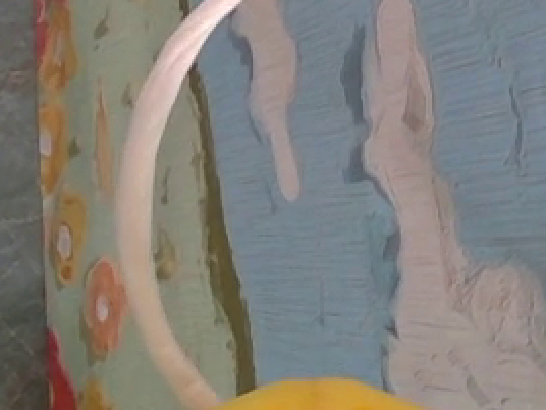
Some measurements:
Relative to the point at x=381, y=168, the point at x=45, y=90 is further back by 15.8 centimeters.
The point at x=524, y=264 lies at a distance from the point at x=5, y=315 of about 23.8 centimeters.
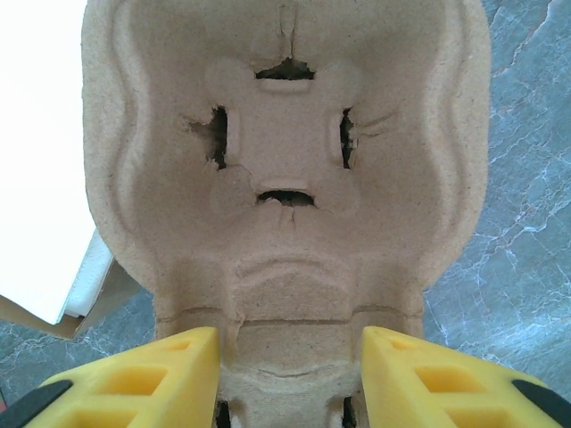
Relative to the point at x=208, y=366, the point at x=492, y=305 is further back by 10.9 centimeters.
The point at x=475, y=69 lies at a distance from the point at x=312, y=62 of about 5.4 centimeters.
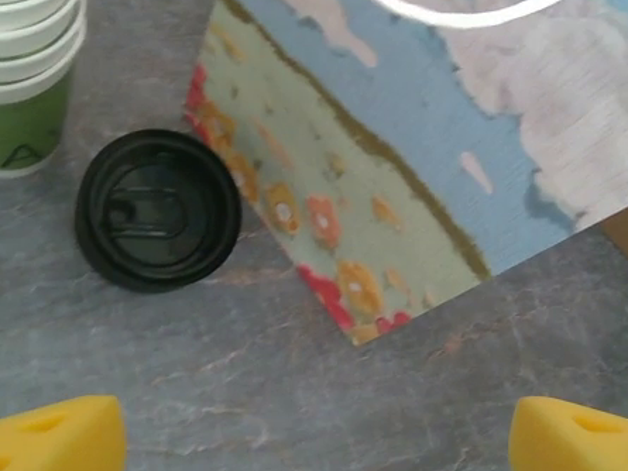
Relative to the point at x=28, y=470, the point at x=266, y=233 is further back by 32.1 centimeters.
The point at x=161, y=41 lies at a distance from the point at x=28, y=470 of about 40.3 centimeters.
